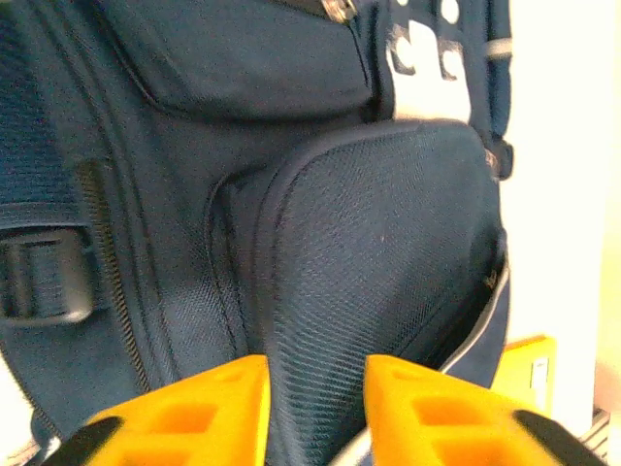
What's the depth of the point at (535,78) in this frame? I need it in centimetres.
It's 39.7 cm away.
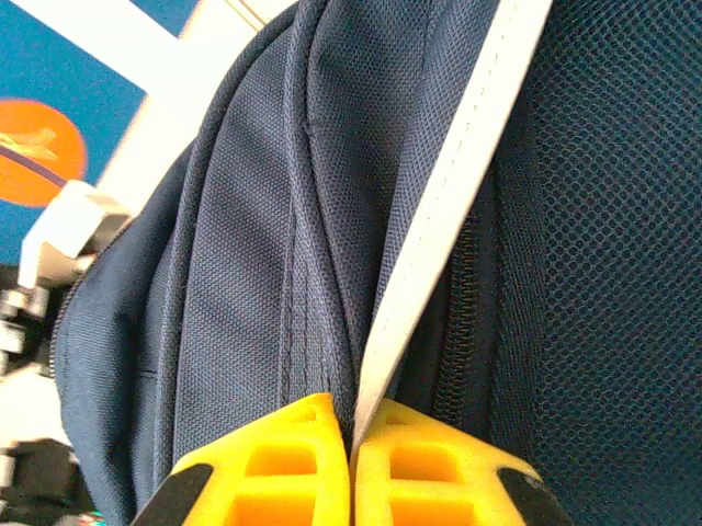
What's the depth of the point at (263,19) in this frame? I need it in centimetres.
It's 82.9 cm away.
